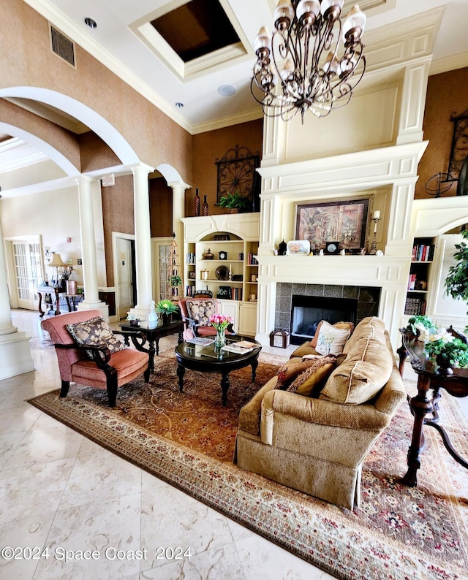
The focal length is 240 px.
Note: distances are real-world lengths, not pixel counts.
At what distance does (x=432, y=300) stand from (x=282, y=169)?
3.03 meters

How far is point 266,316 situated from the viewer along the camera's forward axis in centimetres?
443

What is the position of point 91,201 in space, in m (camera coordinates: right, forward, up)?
(-3.05, 5.16, 1.89)

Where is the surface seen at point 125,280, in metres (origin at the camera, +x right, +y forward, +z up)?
(-2.87, 6.41, 0.24)

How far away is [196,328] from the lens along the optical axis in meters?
3.82

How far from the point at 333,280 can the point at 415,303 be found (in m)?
1.24

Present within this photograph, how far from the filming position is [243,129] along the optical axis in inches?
196

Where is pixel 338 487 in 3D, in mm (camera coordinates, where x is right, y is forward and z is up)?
(623, 1449, -1183)

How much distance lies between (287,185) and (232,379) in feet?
10.3

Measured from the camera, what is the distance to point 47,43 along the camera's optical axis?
2.83 meters

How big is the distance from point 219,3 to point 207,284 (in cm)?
424

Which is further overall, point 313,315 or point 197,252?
point 197,252

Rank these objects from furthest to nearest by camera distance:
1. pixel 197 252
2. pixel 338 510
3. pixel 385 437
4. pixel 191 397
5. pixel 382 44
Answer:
pixel 197 252, pixel 382 44, pixel 191 397, pixel 385 437, pixel 338 510

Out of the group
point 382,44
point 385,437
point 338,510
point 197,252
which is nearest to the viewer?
point 338,510

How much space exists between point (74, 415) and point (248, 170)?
16.1ft

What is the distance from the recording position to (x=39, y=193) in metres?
6.85

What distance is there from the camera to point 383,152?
3381mm

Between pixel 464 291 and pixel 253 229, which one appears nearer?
pixel 464 291

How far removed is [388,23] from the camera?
10.3 ft

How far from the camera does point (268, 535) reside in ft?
4.32

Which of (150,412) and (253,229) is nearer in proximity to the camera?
(150,412)

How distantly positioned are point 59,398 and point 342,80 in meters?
4.15

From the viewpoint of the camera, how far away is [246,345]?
2.74m
